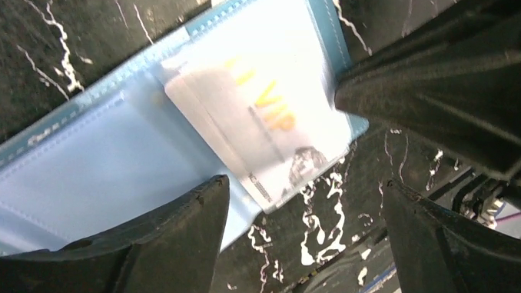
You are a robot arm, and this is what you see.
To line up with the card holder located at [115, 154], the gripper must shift left.
